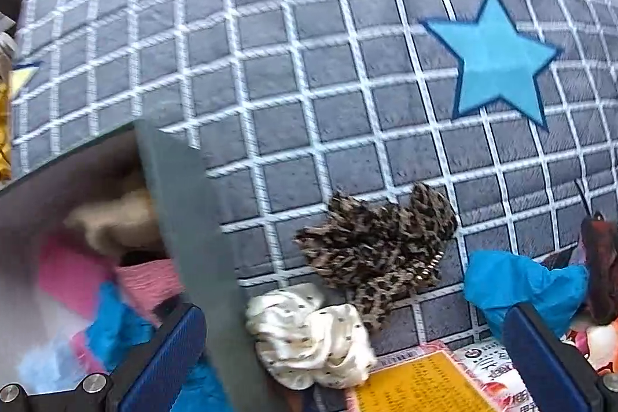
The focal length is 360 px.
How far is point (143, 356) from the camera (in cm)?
7.3
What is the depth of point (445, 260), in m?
0.247
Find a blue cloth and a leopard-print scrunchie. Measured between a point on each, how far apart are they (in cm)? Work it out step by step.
Blue cloth: pixel (499, 281), depth ≈ 22.6 cm
Leopard-print scrunchie: pixel (383, 253), depth ≈ 22.2 cm
Difference in the image plane ≈ 8.4 cm
Depth difference = 22.6 − 22.2 = 0.4 cm
Total distance = √(difference in the image plane² + depth difference²) = √(8.4² + 0.4²) = 8.4 cm
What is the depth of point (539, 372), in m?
0.078
